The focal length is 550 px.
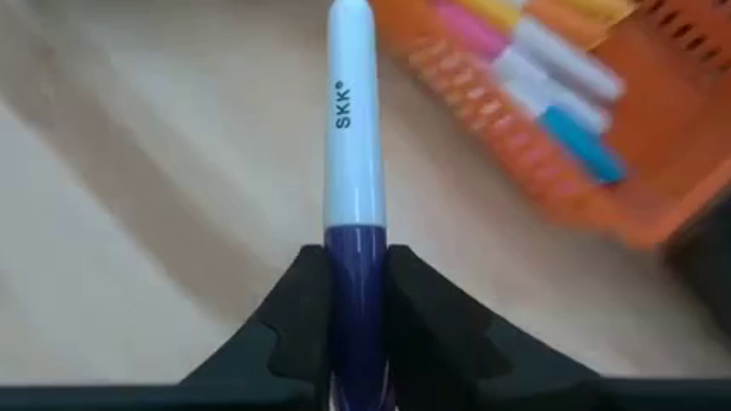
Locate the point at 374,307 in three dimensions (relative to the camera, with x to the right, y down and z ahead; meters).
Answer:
(0.001, 0.017, 0.095)

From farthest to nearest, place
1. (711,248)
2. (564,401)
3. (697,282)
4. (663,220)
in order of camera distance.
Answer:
(697,282) → (711,248) → (663,220) → (564,401)

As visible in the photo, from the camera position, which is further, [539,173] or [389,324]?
[539,173]

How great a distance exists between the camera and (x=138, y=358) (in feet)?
0.653

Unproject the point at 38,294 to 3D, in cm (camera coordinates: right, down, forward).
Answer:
(-12.4, 3.4, 19.9)

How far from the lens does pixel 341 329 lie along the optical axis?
0.093 metres

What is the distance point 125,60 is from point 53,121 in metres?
0.039

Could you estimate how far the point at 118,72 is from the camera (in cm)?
22.1

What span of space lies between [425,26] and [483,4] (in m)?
0.057

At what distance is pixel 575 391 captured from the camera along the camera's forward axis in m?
0.043

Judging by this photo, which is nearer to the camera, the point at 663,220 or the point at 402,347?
the point at 402,347

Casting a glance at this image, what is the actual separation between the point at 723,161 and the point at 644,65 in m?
0.080

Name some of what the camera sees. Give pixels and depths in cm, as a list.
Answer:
- purple cap (348, 116): 10.5 cm

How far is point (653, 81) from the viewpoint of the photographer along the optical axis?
0.791 ft

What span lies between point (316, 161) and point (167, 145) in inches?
2.39

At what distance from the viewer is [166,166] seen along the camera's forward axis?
0.706 feet

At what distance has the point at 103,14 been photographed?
22.6 cm

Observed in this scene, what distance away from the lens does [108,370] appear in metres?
0.197
